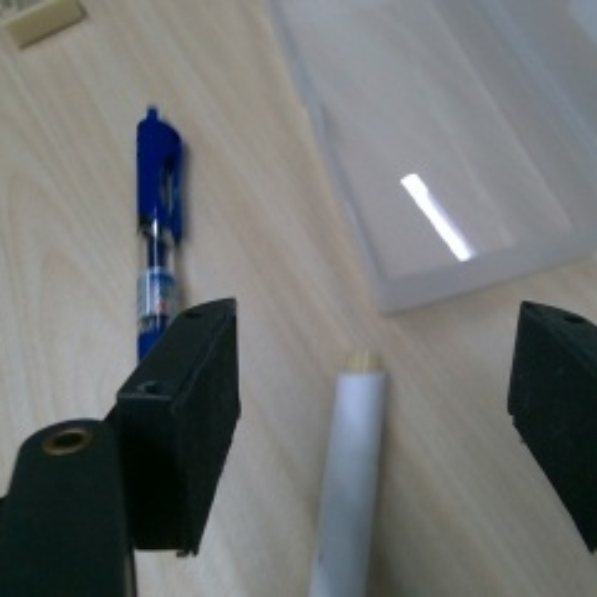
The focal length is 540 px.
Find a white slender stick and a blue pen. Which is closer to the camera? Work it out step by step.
White slender stick: pixel (349, 471), depth: about 13.1 cm
Blue pen: pixel (157, 222), depth: about 17.3 cm
Compare the depths: 13.1 < 17.3
Closer to the camera: white slender stick
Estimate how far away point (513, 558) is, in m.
0.128
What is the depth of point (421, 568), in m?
0.128
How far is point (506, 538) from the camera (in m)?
0.130
